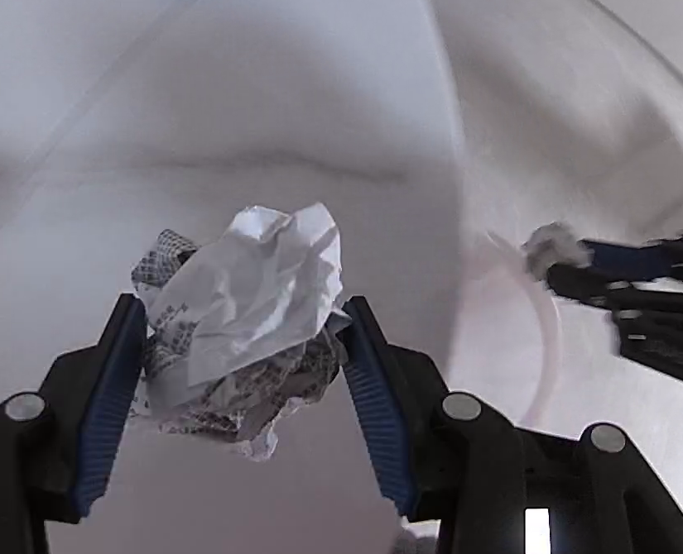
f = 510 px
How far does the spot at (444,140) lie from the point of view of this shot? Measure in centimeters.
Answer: 27.7
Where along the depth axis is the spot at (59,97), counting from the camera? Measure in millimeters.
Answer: 218
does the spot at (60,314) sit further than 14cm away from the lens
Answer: Yes.
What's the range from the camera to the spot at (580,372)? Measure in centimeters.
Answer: 117.3
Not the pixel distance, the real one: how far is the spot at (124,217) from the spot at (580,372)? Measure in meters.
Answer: 1.220
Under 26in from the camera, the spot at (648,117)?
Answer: No.
